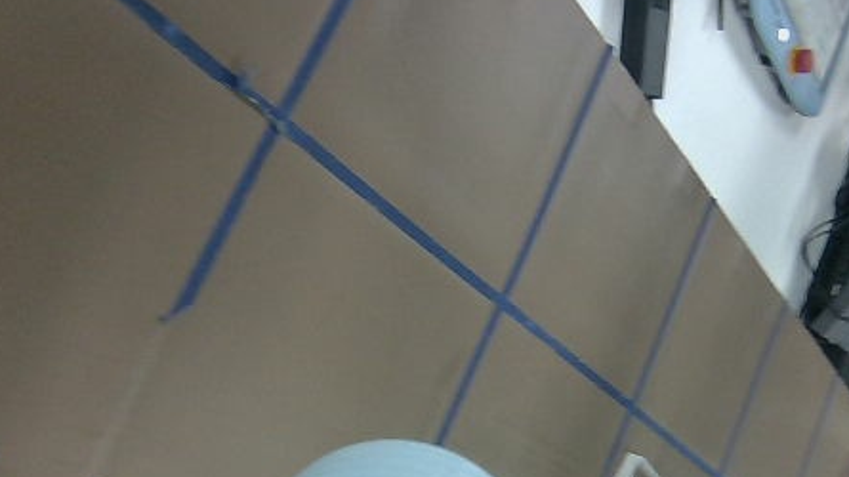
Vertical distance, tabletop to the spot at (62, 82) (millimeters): 0
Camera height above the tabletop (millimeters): 464
